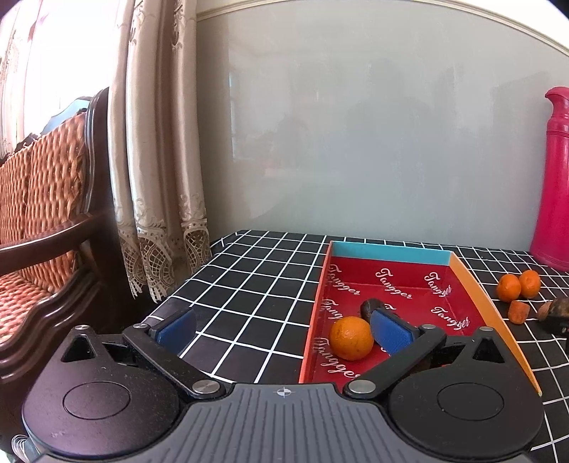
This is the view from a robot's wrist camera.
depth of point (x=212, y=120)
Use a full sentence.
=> Point (x=212, y=120) sits 54.6 centimeters from the camera.
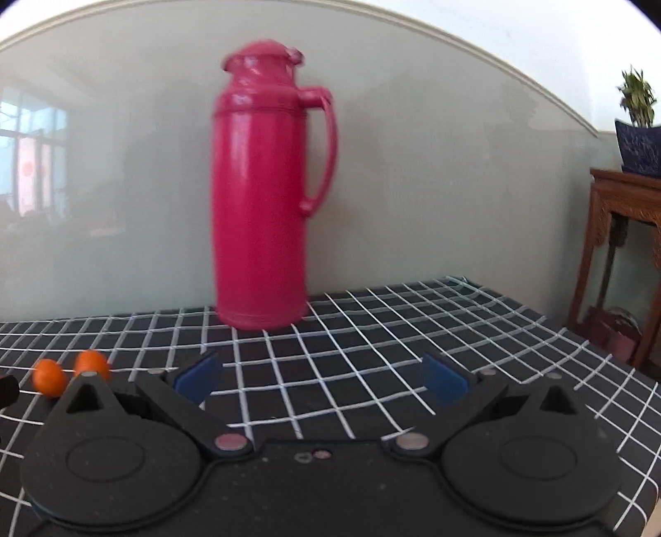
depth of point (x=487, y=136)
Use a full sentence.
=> Point (x=487, y=136) sits 57.6 centimeters from the camera.
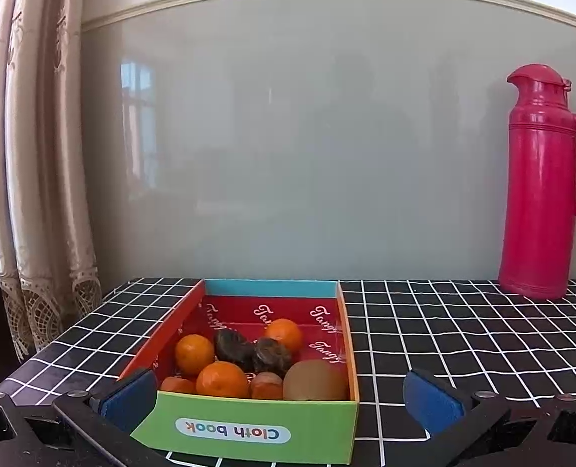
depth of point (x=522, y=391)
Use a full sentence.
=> Point (x=522, y=391) sits 28.6 centimeters from the camera.
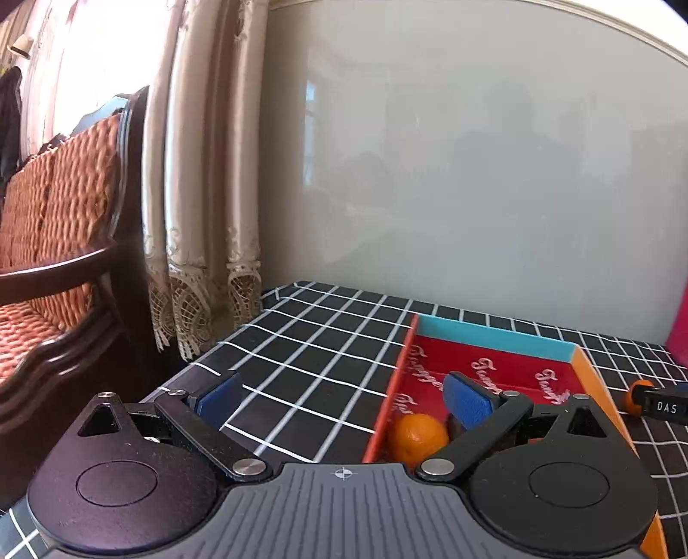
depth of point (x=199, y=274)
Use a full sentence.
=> Point (x=199, y=274) sits 48.5 centimeters from the camera.
